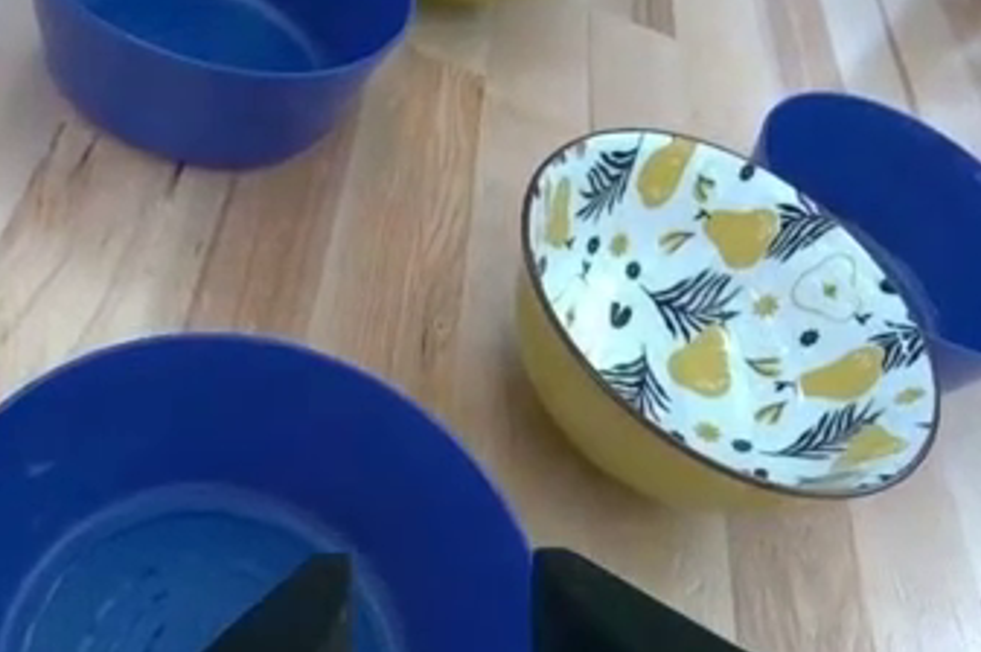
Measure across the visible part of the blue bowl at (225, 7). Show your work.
Physical size ≈ 11.0 cm
Edges: (45, 34), (400, 34)
Size in the image = 400 − 45 = 355 px
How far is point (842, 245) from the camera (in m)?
0.280
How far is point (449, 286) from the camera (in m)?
0.300
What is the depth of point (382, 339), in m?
0.281
